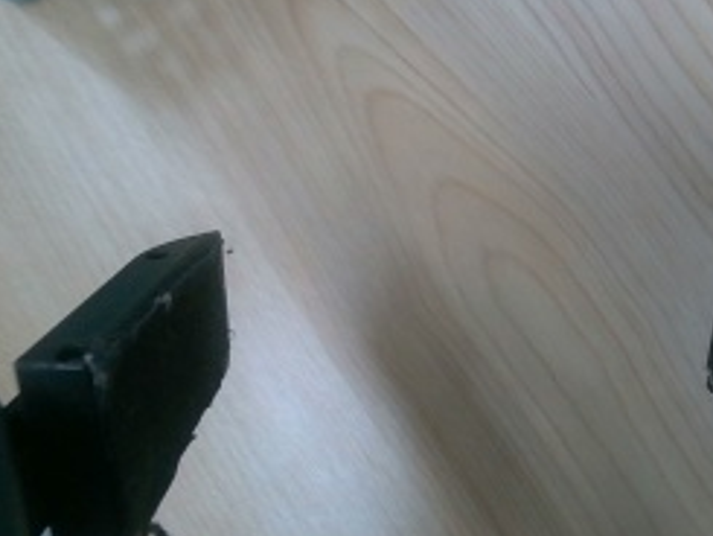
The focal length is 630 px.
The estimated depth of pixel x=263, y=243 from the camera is 16.4 cm.
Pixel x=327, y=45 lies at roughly 16.5 cm from the camera.
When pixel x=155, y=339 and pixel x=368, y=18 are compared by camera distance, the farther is pixel x=368, y=18.
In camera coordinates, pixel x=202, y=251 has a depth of 9.2 cm.
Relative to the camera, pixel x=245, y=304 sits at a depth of 16.3 cm.
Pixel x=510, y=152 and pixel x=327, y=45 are 5.6 cm apart.
